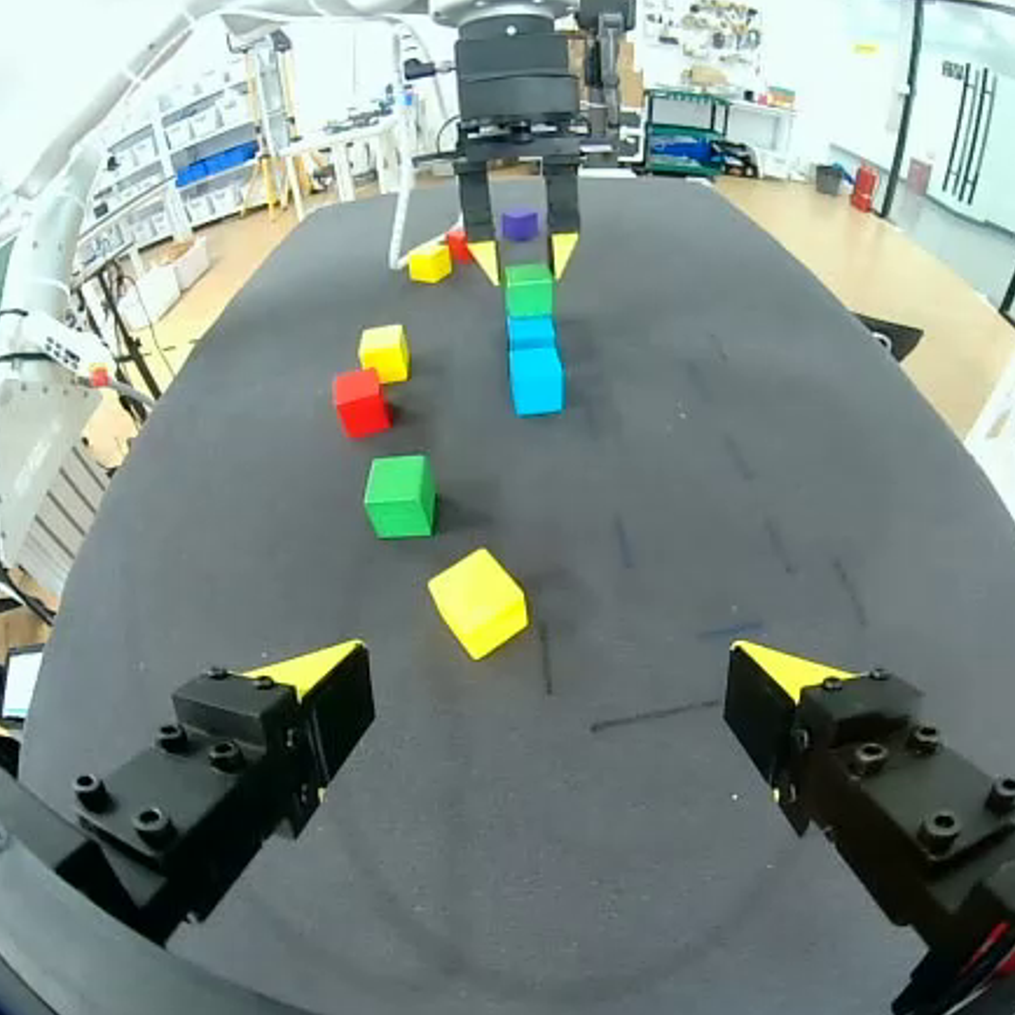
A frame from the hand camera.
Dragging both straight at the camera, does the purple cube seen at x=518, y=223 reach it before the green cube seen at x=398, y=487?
no
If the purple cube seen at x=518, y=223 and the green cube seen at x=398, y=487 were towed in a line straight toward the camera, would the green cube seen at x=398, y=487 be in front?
yes
